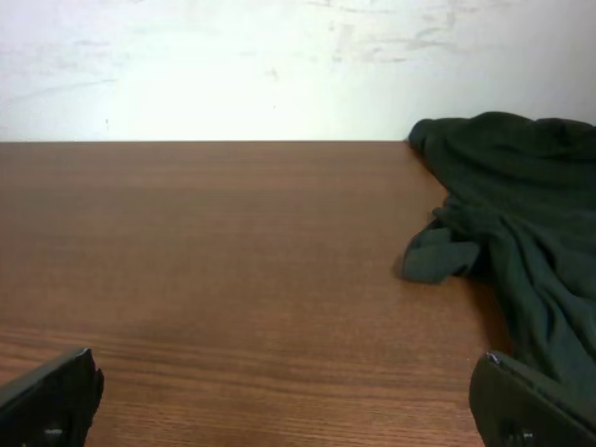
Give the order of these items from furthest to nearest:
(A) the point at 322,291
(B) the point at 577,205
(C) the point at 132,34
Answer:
(C) the point at 132,34
(B) the point at 577,205
(A) the point at 322,291

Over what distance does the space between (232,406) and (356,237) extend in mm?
204

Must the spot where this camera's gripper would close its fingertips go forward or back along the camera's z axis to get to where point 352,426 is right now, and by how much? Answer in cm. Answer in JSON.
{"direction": "forward", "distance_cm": 14.7}

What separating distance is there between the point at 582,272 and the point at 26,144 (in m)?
0.75

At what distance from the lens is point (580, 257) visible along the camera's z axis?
0.33 m

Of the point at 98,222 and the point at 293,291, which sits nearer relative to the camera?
the point at 293,291

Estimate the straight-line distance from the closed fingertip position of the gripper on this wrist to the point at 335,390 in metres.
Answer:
0.18

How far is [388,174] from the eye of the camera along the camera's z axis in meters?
0.51

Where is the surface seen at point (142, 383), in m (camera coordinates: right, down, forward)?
(-0.105, 0.108, 0.268)

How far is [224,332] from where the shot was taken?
0.996ft

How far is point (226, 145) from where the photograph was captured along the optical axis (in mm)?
599

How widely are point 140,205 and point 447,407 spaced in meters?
0.37

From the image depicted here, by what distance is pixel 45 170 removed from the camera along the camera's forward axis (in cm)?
54.9

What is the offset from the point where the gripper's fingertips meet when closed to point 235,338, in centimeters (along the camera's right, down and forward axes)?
(-4.3, 5.1, 20.4)

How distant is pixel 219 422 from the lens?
9.64 inches

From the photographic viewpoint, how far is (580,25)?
19.90 inches

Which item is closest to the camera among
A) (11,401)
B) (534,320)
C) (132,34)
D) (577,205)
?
(11,401)

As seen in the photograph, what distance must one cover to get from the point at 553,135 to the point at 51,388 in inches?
23.00

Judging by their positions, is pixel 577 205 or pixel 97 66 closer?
pixel 577 205

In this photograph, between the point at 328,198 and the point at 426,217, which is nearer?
the point at 426,217

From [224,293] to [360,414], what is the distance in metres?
0.15

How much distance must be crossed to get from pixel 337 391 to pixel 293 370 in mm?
32

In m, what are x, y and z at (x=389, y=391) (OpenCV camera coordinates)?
(0.058, 0.108, 0.260)

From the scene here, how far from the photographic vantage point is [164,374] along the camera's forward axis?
273mm

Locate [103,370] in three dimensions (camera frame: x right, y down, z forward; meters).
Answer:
(-0.136, 0.103, 0.277)

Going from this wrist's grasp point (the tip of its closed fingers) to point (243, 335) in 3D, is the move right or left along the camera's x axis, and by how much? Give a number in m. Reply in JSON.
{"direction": "left", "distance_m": 0.037}

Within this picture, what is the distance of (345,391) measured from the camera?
0.854 feet
